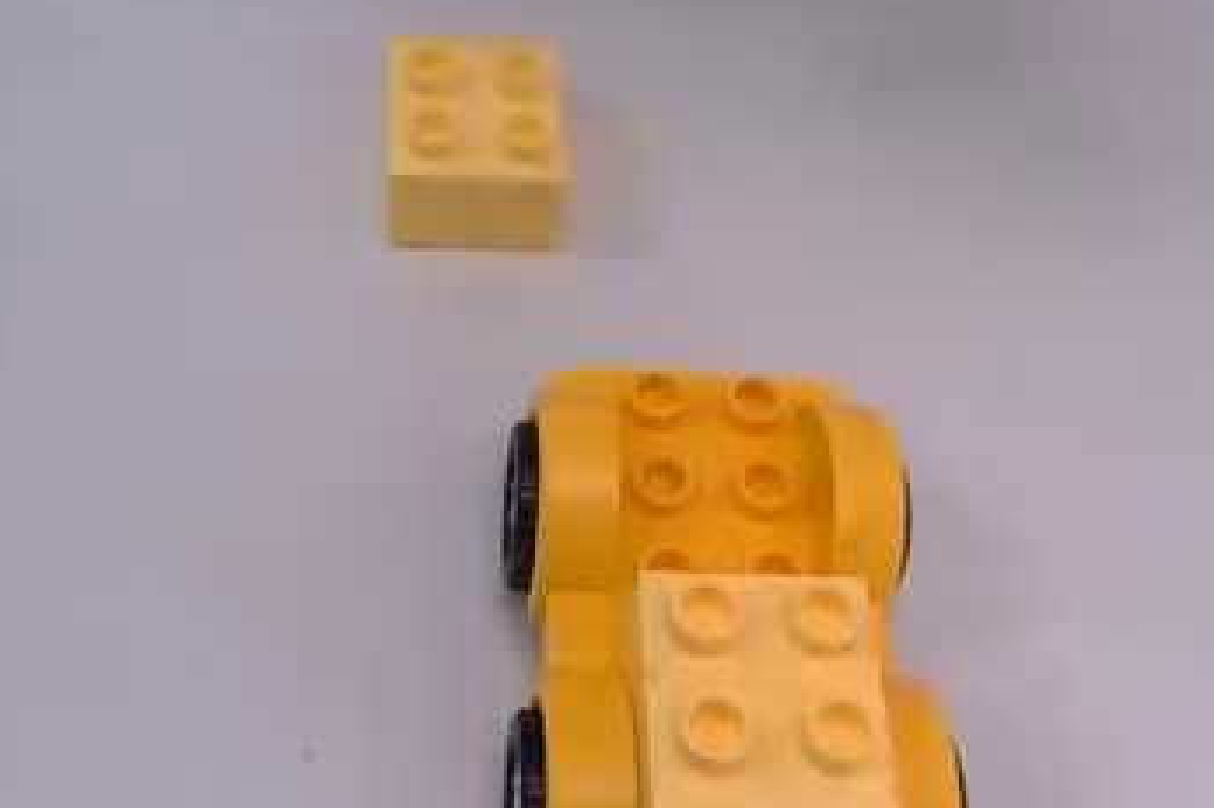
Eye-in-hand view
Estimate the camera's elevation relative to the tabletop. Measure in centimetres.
19.6 centimetres.
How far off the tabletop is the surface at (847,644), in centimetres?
4.3 centimetres.
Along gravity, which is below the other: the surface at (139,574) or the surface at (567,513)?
The surface at (139,574).
